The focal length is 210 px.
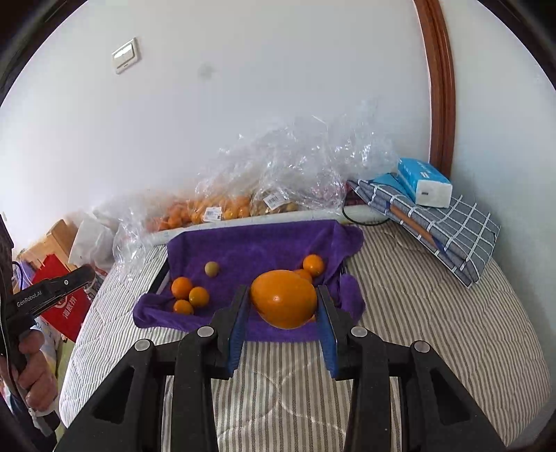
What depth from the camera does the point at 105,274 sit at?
554 mm

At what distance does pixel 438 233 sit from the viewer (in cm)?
27.5

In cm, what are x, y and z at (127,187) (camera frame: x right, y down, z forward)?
(-50.0, -15.8, 55.1)

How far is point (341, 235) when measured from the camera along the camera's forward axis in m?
0.349

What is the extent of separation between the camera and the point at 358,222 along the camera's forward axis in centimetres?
38.4

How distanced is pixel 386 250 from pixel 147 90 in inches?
26.47

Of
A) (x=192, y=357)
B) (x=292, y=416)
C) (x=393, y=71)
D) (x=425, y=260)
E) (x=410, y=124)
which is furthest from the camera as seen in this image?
(x=410, y=124)

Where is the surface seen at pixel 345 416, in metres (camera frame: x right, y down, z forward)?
(0.071, 0.197, 0.166)

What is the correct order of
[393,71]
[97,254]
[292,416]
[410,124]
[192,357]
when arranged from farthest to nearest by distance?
[97,254] > [410,124] > [393,71] > [292,416] > [192,357]

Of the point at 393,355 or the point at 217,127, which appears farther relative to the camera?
the point at 217,127

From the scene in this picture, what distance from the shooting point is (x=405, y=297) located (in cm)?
26.7

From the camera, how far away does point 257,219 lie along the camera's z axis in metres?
0.435

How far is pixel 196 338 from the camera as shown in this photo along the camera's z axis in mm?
70

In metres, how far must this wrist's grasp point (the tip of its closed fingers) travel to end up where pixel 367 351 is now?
0.071

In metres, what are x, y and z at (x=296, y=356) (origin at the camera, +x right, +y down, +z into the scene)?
(0.020, 0.150, 0.239)

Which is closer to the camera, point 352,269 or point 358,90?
point 352,269

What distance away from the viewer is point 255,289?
112mm

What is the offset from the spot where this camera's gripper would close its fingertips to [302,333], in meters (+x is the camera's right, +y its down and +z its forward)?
(0.025, 0.081, 0.113)

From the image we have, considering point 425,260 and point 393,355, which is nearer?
point 393,355

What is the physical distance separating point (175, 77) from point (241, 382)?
2.064ft

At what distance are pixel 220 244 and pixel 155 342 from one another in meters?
0.232

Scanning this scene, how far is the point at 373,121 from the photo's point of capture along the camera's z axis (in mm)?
448

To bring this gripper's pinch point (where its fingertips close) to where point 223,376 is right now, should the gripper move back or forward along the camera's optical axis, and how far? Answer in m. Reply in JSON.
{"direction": "back", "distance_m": 0.067}

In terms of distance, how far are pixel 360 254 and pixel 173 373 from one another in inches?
13.47

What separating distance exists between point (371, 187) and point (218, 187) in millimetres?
368

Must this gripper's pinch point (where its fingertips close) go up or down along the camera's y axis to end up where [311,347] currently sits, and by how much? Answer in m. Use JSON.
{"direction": "down", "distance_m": 0.104}

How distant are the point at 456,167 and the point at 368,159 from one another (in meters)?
0.383
